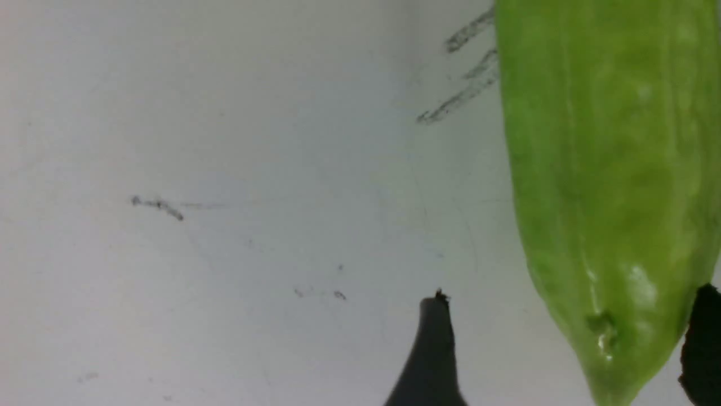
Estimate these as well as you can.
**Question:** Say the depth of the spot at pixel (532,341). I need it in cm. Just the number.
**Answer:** 17.3

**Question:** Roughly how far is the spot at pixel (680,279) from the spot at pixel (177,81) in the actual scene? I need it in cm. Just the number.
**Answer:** 14.2

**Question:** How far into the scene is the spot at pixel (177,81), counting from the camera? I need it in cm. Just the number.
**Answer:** 15.6

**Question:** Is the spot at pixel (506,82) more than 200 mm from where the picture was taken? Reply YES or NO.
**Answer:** NO

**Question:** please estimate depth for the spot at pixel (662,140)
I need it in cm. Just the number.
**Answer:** 10.6

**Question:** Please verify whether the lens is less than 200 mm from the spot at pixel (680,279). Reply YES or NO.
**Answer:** YES

